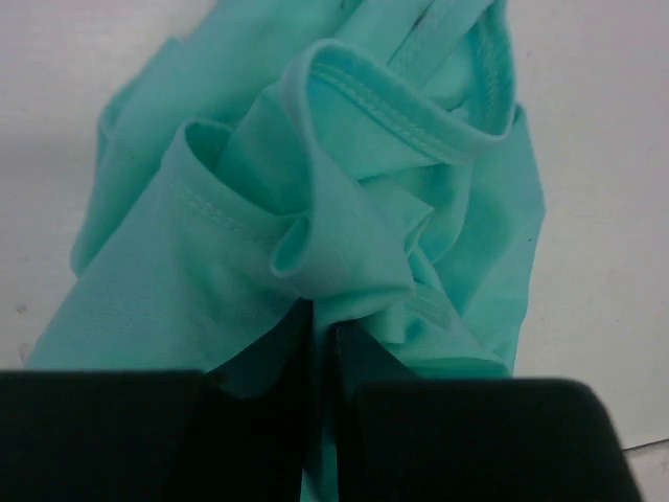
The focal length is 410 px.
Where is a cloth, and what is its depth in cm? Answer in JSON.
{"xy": [243, 135], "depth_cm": 13.5}
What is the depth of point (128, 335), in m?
0.133
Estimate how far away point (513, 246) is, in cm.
19.3
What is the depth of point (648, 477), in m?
0.302
